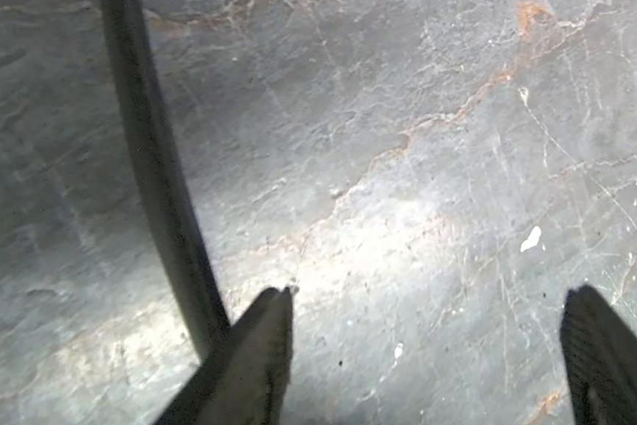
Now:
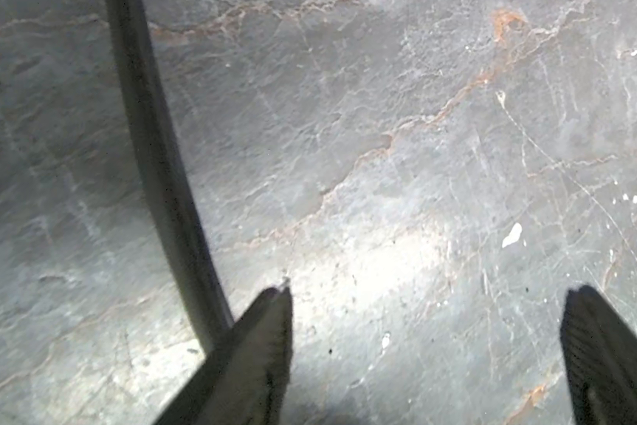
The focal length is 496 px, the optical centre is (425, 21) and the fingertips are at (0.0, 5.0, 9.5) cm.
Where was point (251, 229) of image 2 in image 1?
[258, 236]
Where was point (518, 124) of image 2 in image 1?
[540, 123]
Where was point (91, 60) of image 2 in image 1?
[82, 53]
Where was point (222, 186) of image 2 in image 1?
[227, 191]
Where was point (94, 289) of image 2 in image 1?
[87, 303]
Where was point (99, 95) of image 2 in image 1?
[92, 92]
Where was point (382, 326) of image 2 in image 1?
[395, 335]
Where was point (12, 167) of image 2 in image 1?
out of view
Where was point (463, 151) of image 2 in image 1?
[483, 152]
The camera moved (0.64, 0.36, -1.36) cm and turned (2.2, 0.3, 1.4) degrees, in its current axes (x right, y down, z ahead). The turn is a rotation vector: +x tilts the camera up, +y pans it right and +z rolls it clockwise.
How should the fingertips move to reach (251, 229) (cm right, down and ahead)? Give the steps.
Match in image 1: (258, 236)
Lens distortion: small
Without the rotation = (258, 236) rotated by (-2.2, -0.3, -1.4) degrees = (258, 264)
Disparity in y = 264 - 229 = 35 px
Pixels from centre = 264 - 21 = 243 px
Depth = (focal length * move down - pixels from centre * move ahead) / disparity = (496 * 0.36 - 243 * (-1.36)) / 35 = (178.56 - (-330.48)) / 35 = 509.04 / 35 = 14.5 cm
Right of the camera ~ -5.1 cm
Down from the camera ~ 5.7 cm
From the fingertips = (right, down, depth) - fingertips = (-5.1, 5.7, 14.5) - (0.0, 5.0, 9.5) = (-5.1, 0.7, 5.0) cm
If I closed now, would that point be between the fingertips? no
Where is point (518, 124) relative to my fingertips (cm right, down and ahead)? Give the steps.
Match in image 1: (540, 123)
Lens distortion: small
Without the rotation = (540, 123) rotated by (-2.2, -0.3, -1.4) degrees = (541, 140)
Disparity in x = 541 - 518 = 23 px
Pixels from centre = 541 - 425 = 116 px
Depth = (focal length * move right - pixels from centre * move ahead) / disparity = (496 * 0.64 - 116 * (-1.36)) / 23 = (317.44 - (-157.76)) / 23 = 475.2 / 23 = 20.7 cm
Right of the camera ~ 3.9 cm
Down from the camera ~ 4.0 cm
From the fingertips = (right, down, depth) - fingertips = (3.9, 4.0, 20.7) - (0.0, 5.0, 9.5) = (3.9, -1.0, 11.2) cm
If I closed now, would that point be between the fingertips? no
